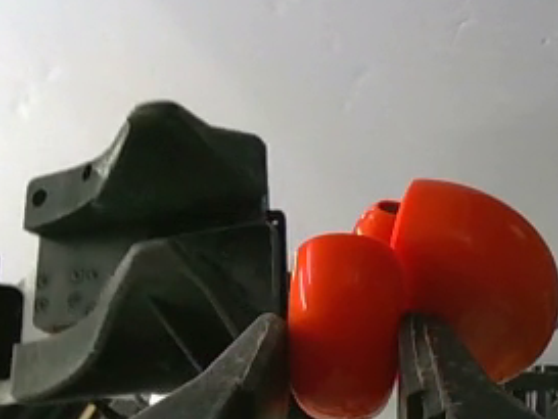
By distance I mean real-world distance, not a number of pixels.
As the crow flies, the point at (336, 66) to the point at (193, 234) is 56.8 centimetres.
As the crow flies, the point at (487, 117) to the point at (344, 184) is 18.2 centimetres.
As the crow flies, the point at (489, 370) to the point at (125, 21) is 79.9 centimetres.
